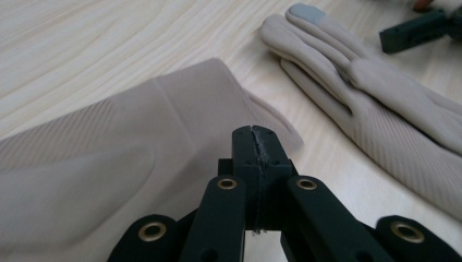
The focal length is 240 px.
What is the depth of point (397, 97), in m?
0.145
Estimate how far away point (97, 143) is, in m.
0.136
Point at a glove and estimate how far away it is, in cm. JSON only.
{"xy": [397, 118], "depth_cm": 15.2}
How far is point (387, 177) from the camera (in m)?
0.150
